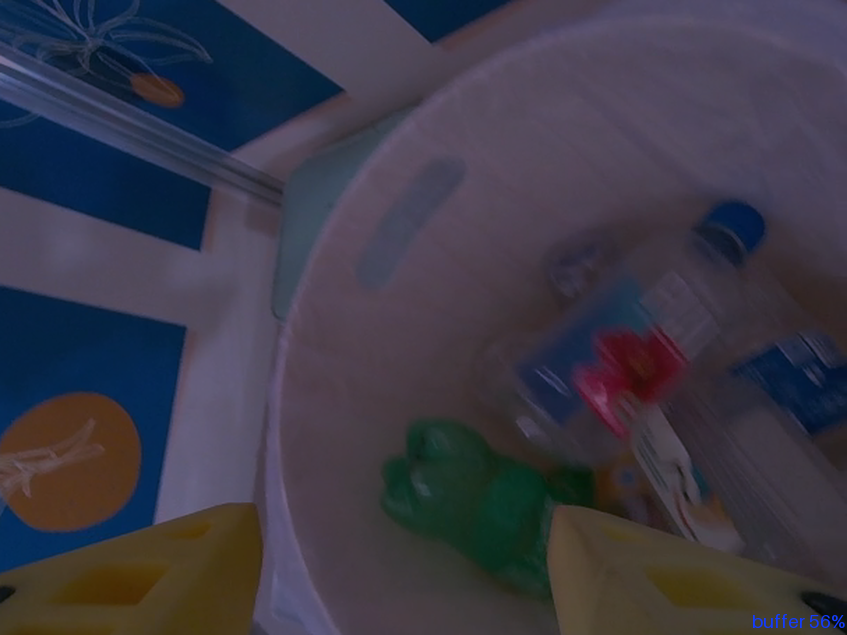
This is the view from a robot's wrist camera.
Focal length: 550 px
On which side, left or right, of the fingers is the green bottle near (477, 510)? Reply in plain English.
Hmm, right.

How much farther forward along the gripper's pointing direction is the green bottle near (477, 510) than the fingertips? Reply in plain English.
Looks like 140 mm.

